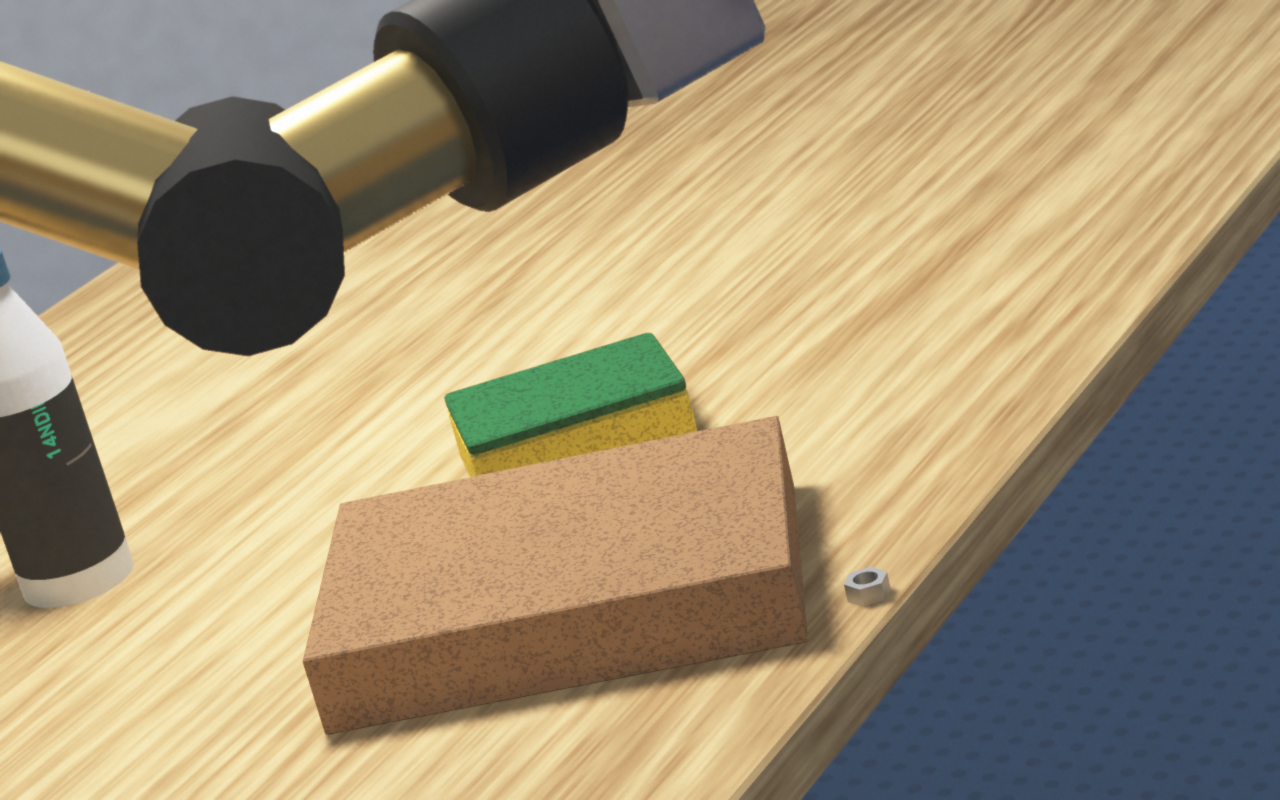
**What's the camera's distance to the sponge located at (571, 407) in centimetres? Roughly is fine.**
133 centimeters, roughly.

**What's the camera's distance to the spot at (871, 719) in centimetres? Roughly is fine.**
290 centimeters, roughly.

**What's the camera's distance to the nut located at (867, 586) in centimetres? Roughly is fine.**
117 centimeters, roughly.

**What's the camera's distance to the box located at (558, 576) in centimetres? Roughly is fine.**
118 centimeters, roughly.

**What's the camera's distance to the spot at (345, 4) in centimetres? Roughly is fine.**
349 centimeters, roughly.

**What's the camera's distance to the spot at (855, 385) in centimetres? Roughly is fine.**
137 centimeters, roughly.

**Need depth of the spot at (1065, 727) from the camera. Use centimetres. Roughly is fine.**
It's roughly 281 centimeters from the lens.

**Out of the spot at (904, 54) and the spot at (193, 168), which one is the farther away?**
That's the spot at (904, 54).

